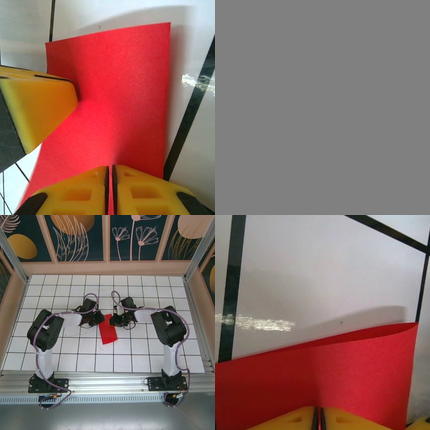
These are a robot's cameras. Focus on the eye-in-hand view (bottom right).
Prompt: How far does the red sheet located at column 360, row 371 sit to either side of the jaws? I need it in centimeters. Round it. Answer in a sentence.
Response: Measured sideways from the fingers, the position of the red sheet located at column 360, row 371 is 2 cm right.

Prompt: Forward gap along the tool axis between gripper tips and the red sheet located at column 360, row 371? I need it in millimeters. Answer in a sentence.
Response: The along-axis distance from the fingertips to the red sheet located at column 360, row 371 works out to 16 mm.

